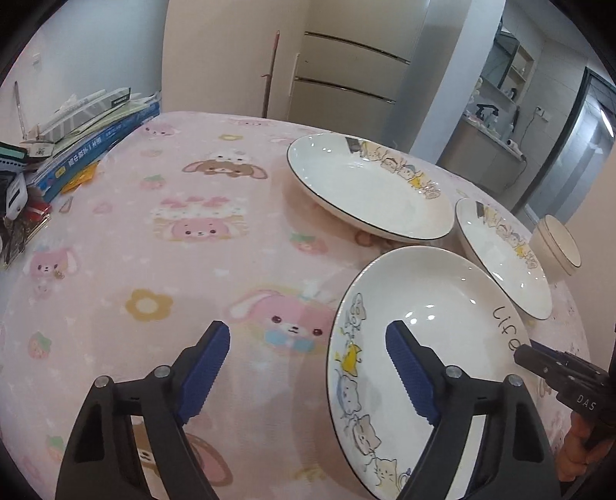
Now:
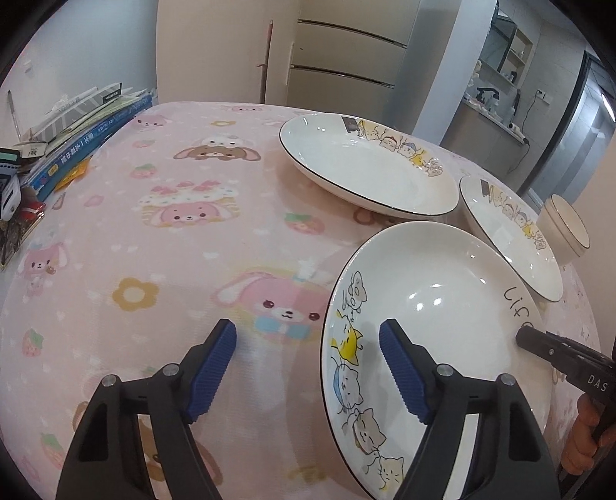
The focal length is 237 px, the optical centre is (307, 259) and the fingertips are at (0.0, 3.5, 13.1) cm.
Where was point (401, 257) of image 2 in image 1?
[398, 280]
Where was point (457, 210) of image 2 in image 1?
[452, 233]
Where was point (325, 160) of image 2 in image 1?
[329, 182]
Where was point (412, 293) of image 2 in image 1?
[408, 313]
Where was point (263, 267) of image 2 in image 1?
[271, 285]
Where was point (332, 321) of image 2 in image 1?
[336, 337]
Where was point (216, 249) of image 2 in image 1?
[226, 266]
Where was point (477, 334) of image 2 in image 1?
[466, 350]
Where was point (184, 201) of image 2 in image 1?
[195, 217]
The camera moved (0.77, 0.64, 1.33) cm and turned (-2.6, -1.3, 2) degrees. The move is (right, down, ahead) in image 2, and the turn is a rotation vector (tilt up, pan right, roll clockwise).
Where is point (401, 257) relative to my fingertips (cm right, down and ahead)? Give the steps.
Match in image 1: (398, 280)
Lens distortion: small
With the camera's turn undone = (398, 280) rotated by (2.6, 1.3, -2) degrees = (404, 266)
Shift in y = 266 - 257 = 9 px, too small to triangulate
Depth by eye ≈ 15.1 cm
Right of the camera ≈ 6.3 cm
Down from the camera ≈ -0.1 cm
From the fingertips = (right, down, depth) - fingertips = (6.3, -0.1, 15.1) - (0.0, 3.5, 13.1) = (6.3, -3.6, 2.0) cm
Between the fingers? no
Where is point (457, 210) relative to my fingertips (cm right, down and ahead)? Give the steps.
Match in image 1: (452, 233)
Lens distortion: too large to triangulate
Depth by eye ≈ 22.8 cm
Right of the camera ≈ 17.2 cm
Down from the camera ≈ -5.7 cm
From the fingertips = (right, down, depth) - fingertips = (17.2, -5.7, 22.8) - (0.0, 3.5, 13.1) = (17.2, -9.2, 9.7) cm
Between the fingers? no
